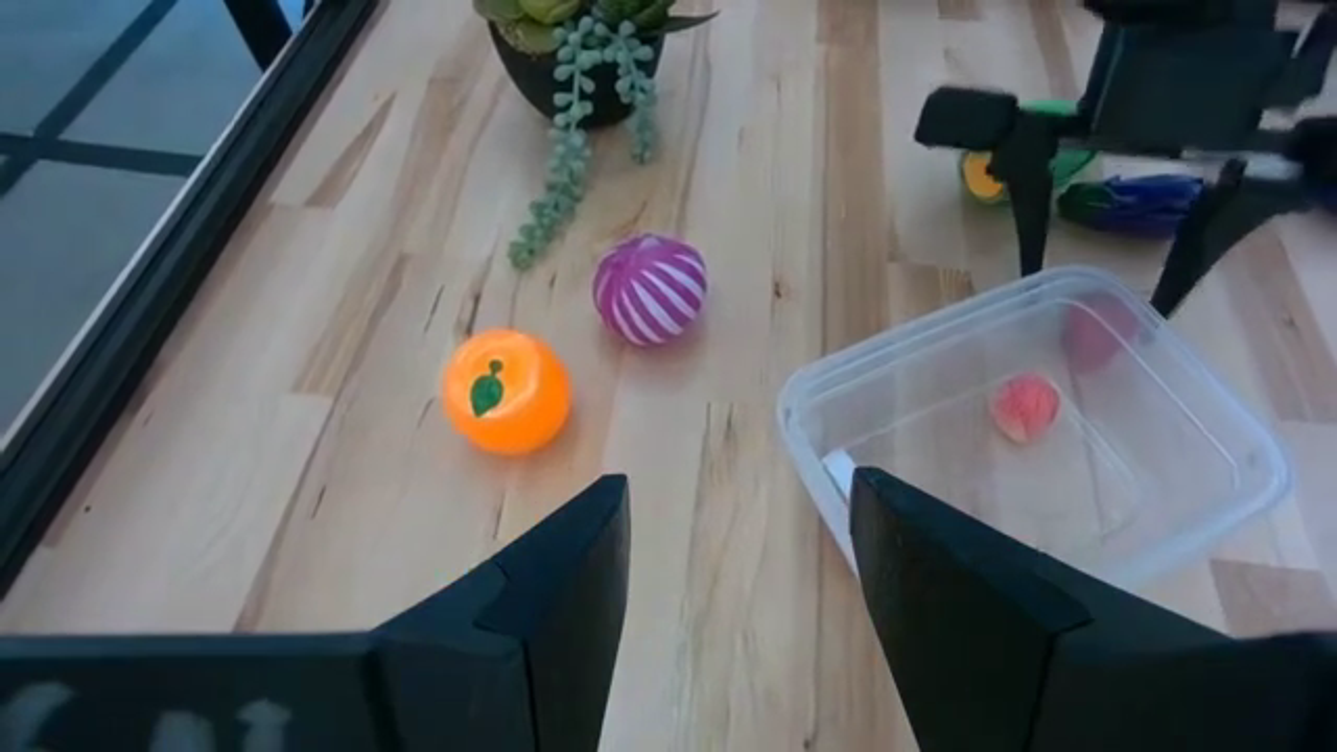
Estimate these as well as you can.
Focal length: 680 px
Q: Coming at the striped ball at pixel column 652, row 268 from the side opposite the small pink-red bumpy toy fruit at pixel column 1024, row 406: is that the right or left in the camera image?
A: Left.
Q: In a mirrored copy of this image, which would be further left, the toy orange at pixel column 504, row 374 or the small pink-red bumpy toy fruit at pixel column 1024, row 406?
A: The small pink-red bumpy toy fruit.
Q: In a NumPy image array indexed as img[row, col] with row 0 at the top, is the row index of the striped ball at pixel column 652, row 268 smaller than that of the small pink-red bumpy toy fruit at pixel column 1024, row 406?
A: Yes.
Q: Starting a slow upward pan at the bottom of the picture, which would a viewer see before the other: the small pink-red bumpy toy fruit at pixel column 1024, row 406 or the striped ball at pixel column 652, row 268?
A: The small pink-red bumpy toy fruit.
